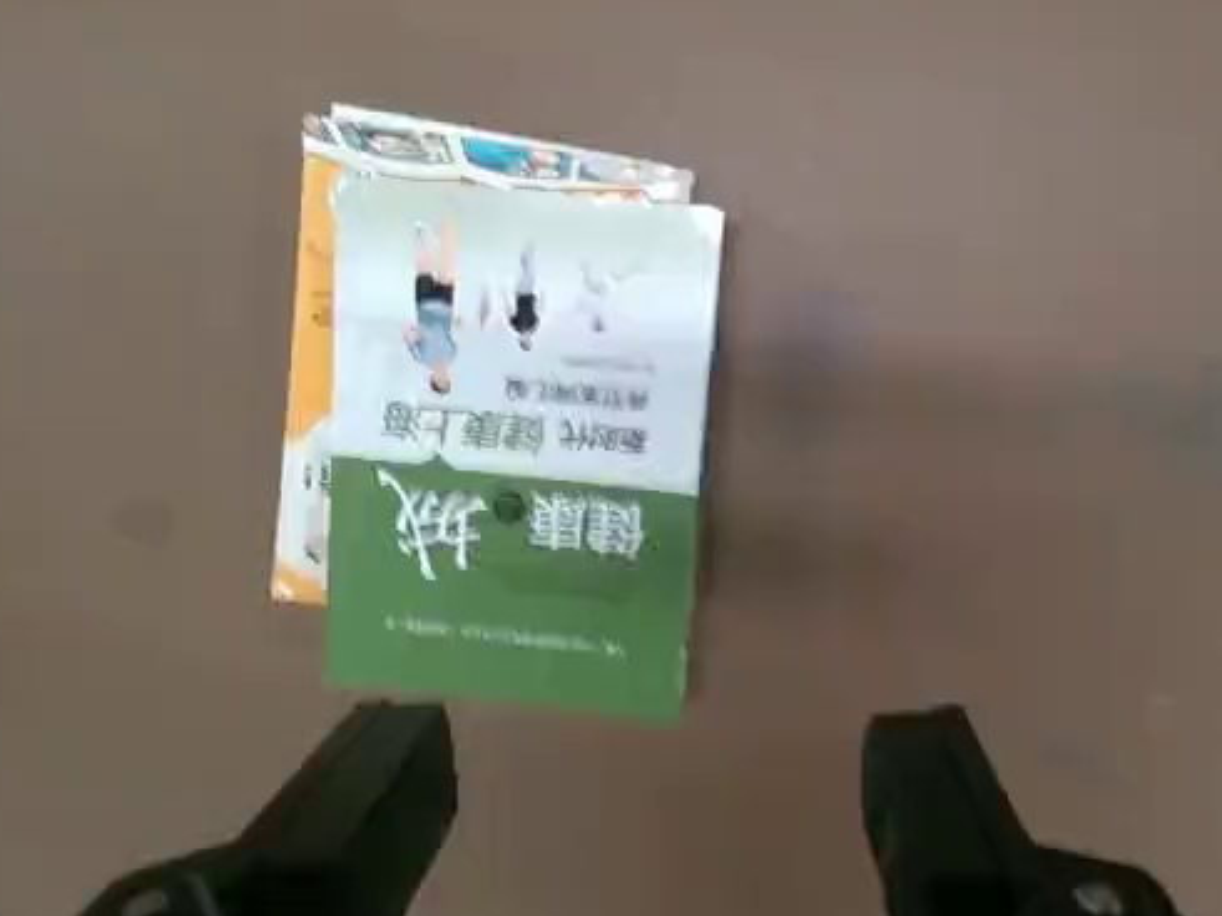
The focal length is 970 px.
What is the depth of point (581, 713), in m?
0.500
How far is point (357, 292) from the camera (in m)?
0.438
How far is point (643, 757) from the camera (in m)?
0.502
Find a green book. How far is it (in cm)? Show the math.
Location: (523, 334)
Edges: (490, 698), (530, 191)
Apparent size = √((530 − 490)² + (698 − 191)²) = 509 px
Physical size ≈ 24.1 cm
Depth = focal length × physical size ÷ apparent size = 970 × 24.1 ÷ 509 = 45.9 cm
